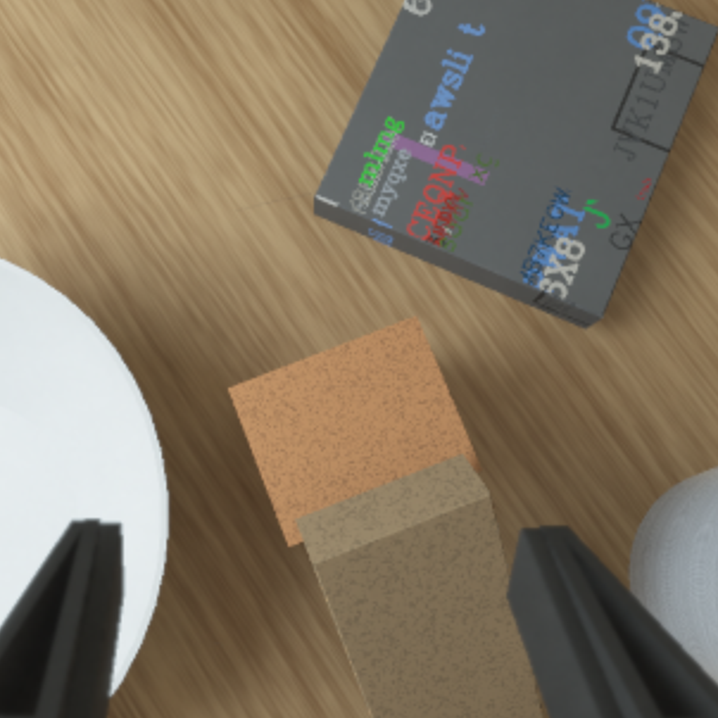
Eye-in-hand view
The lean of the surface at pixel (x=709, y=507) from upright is 2 degrees.
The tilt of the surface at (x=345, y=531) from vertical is 40 degrees.
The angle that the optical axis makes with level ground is 80 degrees.
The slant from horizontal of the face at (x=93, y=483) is 51 degrees.
